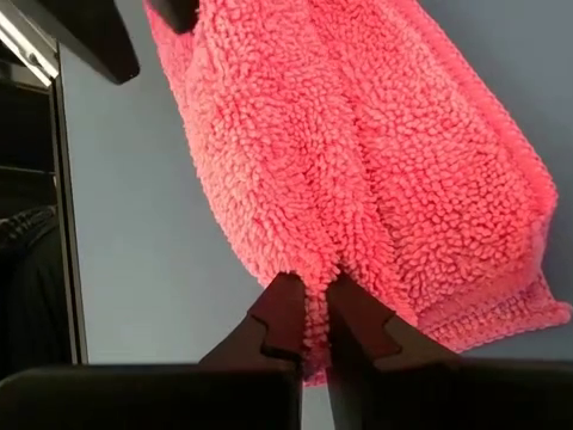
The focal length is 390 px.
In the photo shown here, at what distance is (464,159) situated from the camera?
124 millimetres

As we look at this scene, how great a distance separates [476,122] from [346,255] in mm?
61

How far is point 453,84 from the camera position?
13.1cm

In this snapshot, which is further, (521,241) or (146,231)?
(146,231)

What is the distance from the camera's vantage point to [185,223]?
0.17 m

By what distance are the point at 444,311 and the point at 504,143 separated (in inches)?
2.15

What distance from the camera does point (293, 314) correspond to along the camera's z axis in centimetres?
7.5

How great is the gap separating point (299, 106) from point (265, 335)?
76 mm

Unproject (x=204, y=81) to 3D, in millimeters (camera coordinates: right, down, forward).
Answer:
(-25, -40, 117)

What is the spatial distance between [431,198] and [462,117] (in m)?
0.03

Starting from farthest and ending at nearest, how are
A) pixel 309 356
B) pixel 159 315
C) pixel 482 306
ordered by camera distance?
pixel 159 315, pixel 482 306, pixel 309 356

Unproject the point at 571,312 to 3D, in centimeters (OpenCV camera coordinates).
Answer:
(7.6, 2.6, 10.7)

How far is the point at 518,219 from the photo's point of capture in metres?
0.12

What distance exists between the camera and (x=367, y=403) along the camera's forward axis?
0.06 meters

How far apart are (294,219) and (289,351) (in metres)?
0.05

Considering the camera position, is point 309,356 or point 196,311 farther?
point 196,311

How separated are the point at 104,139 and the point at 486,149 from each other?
19.3 cm

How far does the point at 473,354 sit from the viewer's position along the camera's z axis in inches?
4.88

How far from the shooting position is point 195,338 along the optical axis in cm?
16.4

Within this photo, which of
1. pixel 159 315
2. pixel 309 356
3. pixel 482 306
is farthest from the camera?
pixel 159 315

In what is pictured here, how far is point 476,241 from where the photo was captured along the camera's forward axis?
0.390 ft

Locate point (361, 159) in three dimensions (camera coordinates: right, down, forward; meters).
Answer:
(0.023, -0.017, 0.123)

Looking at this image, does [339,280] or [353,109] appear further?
[353,109]
